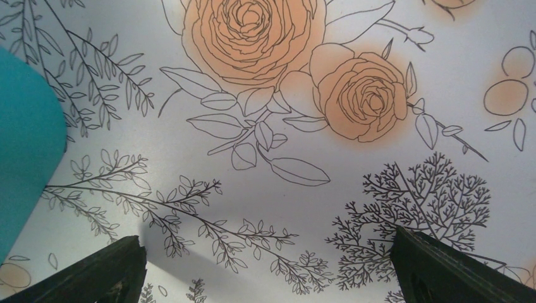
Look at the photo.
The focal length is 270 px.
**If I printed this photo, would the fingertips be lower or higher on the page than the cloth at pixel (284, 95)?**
Lower.

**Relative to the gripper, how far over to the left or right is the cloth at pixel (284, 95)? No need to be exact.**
Right: 2 millimetres.

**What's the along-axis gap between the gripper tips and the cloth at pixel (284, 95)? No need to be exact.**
~12 millimetres.

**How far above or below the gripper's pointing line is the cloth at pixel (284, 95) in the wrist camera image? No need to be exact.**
Up: 52 millimetres.

